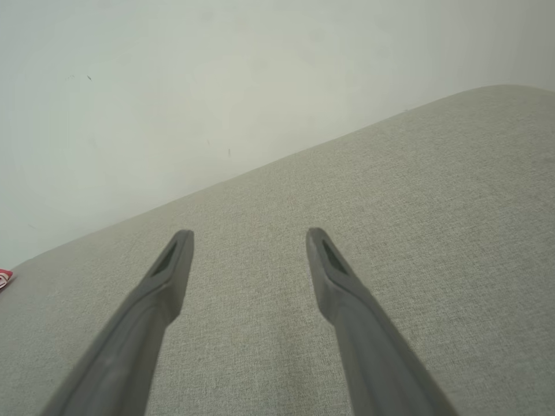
How much further from the lens than the spot at (439,207) is the spot at (504,107)?
11.2 cm farther.

